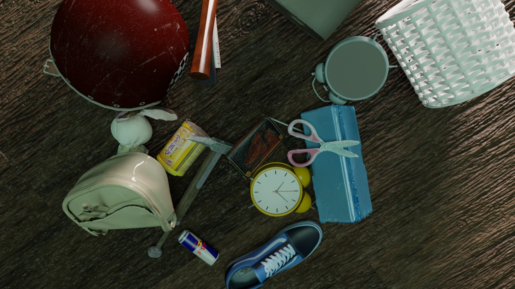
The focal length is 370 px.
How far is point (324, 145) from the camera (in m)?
0.70
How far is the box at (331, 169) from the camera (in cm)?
75.9
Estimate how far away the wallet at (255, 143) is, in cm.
75.7
